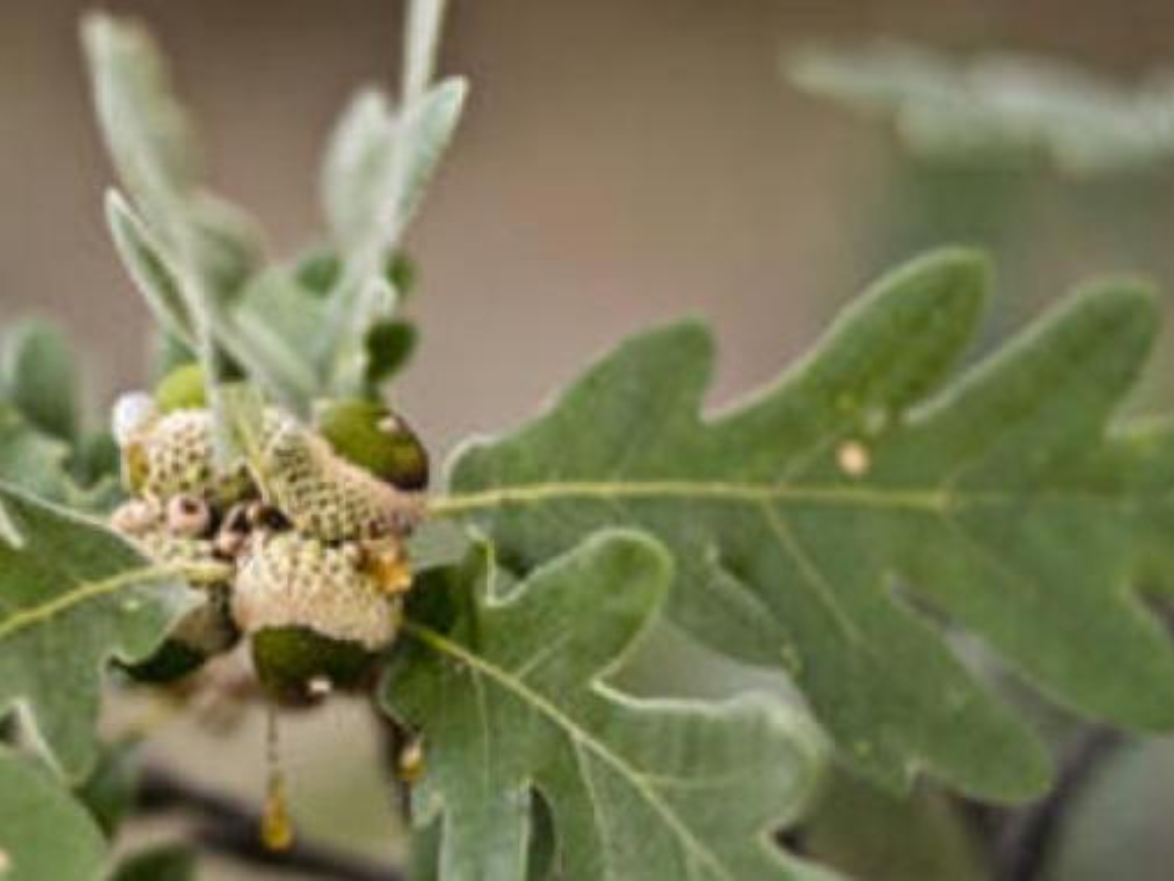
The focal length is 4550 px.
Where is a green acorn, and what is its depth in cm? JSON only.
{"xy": [312, 615], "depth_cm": 38.0}
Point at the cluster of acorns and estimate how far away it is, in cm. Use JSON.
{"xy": [274, 534], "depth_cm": 38.4}
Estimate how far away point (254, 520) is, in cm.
38.5
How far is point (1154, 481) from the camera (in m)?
0.398
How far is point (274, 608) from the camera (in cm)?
38.1
